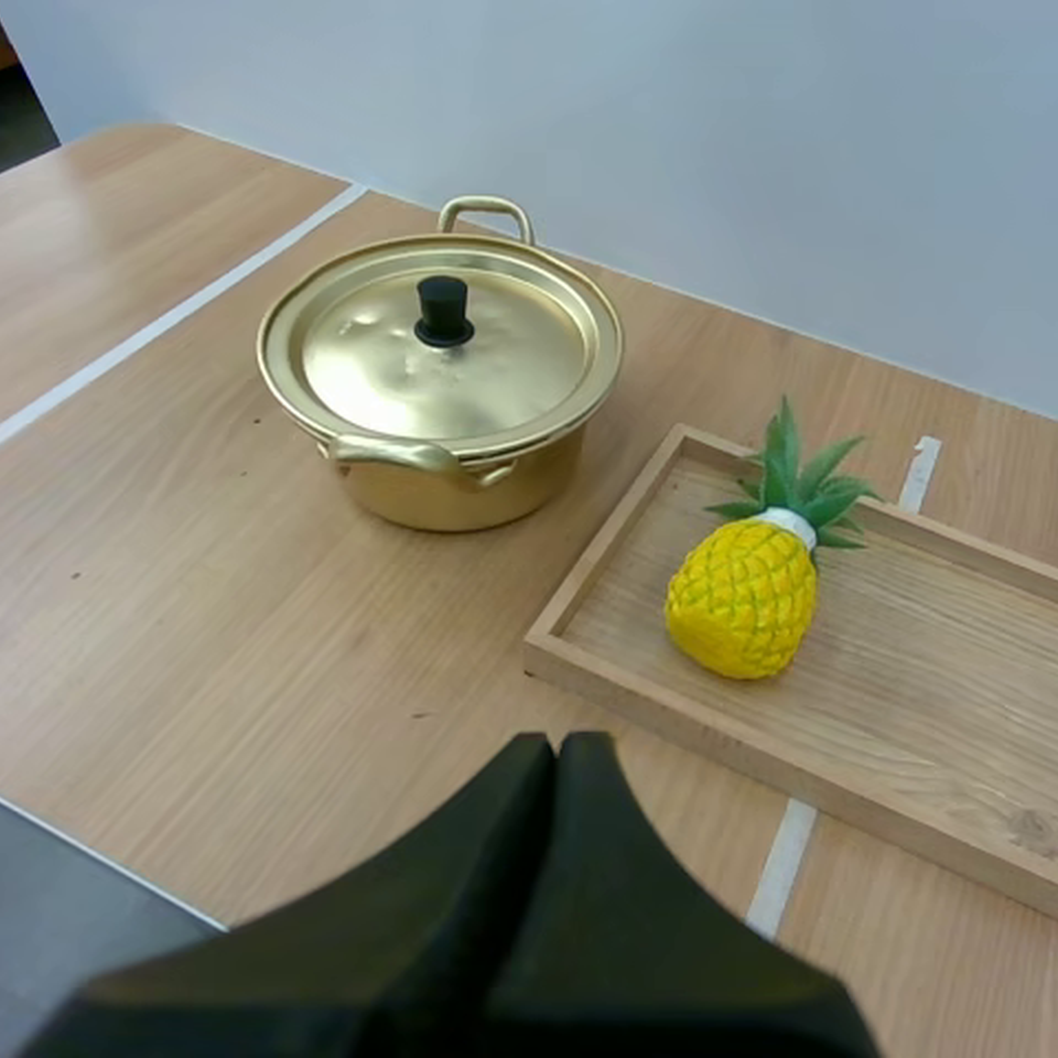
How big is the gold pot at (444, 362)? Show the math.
Actual size ≈ 16.6 cm
Opposite edges: (366, 248), (552, 494)
Size in the image = √((552 - 366)² + (494 - 248)²) = 308 px
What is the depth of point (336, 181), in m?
0.64
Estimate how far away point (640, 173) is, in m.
0.54
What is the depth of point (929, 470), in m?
0.49
